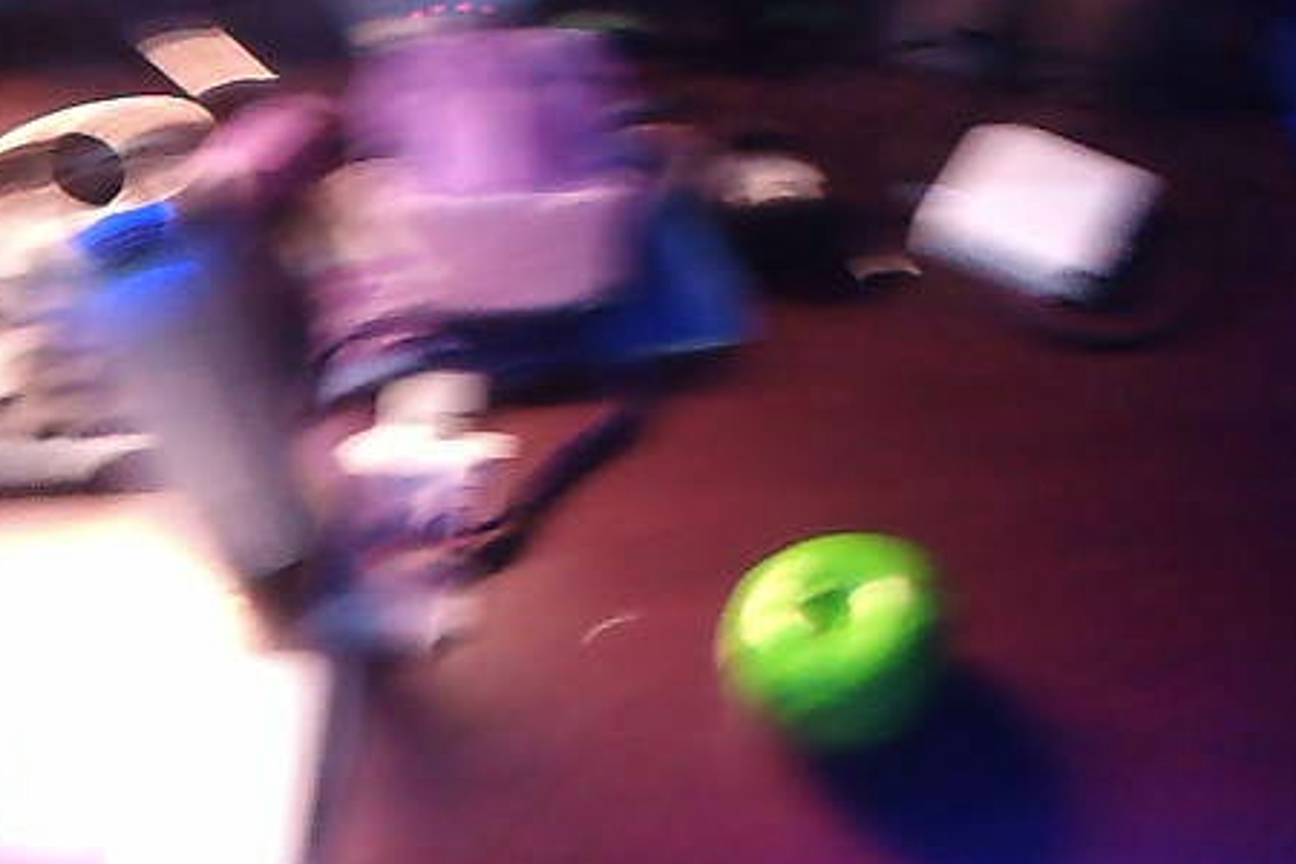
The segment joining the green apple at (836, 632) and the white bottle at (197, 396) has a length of 9.6 inches.
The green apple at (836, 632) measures 3.2 inches across.
